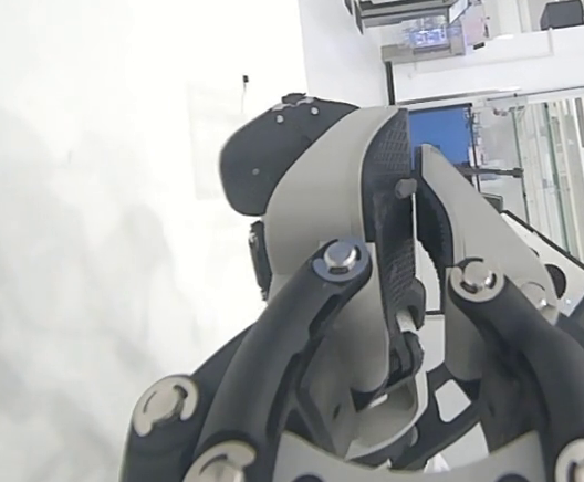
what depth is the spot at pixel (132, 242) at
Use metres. 0.337 metres or so.
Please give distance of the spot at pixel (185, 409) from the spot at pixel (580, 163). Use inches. ~202.1 inches
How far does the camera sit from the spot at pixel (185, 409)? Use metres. It's about 0.085 metres away.
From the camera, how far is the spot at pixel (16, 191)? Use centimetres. It's roughly 26.0 centimetres from the lens.
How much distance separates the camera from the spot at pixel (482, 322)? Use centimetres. Somewhere near 8.3 centimetres.
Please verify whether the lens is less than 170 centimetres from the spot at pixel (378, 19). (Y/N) N.
